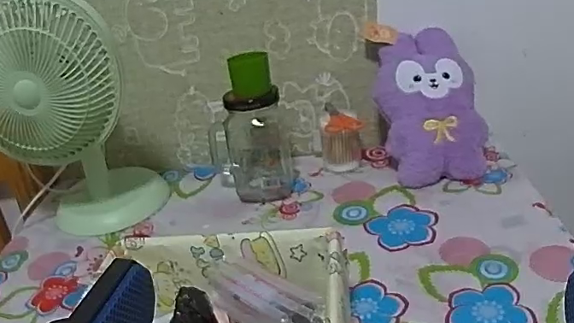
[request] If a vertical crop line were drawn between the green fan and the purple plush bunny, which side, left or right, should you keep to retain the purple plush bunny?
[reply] right
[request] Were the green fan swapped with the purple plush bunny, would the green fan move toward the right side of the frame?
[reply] yes
